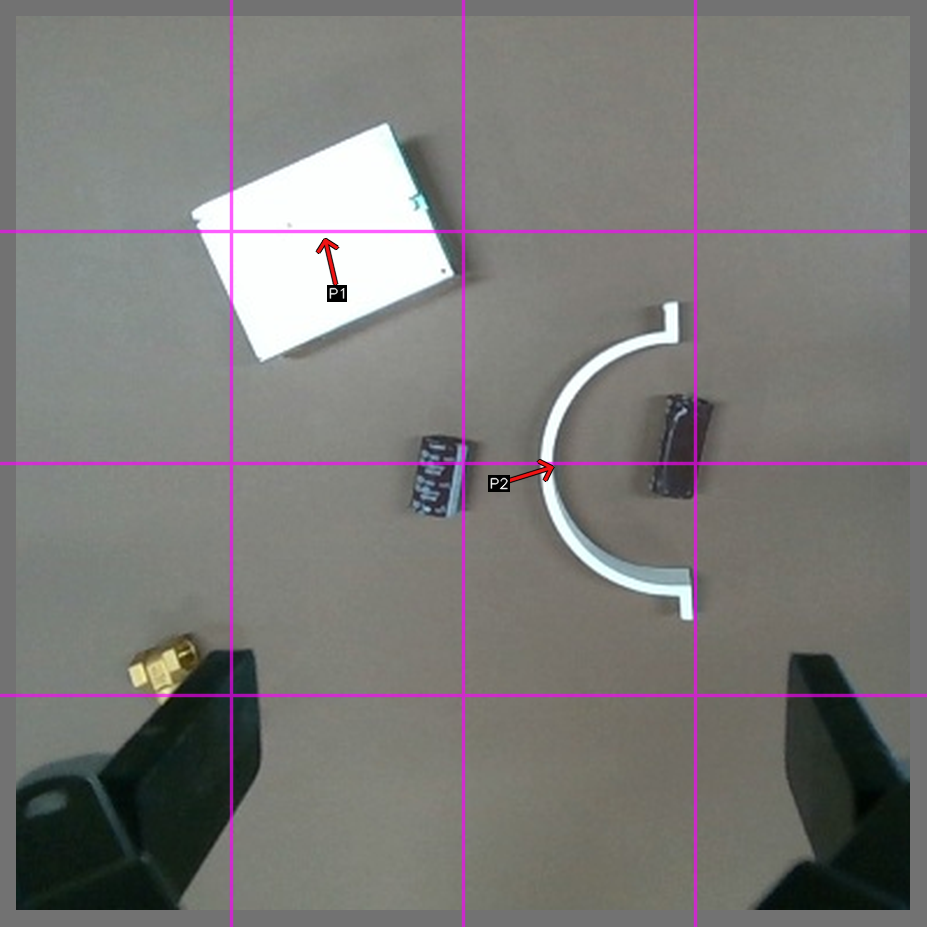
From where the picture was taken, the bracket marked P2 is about 22.0 in away.
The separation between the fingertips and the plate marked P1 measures 16.4 in.
